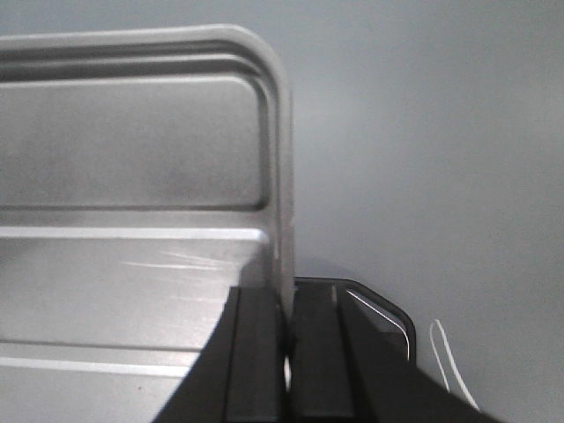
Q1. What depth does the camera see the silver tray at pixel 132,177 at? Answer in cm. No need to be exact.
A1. approximately 13 centimeters

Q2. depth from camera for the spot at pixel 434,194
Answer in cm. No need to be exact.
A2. approximately 92 centimeters

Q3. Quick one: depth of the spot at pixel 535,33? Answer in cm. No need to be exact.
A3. approximately 109 centimeters

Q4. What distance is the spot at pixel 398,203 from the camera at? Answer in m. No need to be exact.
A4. approximately 0.94 meters

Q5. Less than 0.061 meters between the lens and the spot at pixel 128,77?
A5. no

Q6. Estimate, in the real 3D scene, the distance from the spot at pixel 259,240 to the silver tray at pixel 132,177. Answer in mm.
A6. approximately 43 millimeters

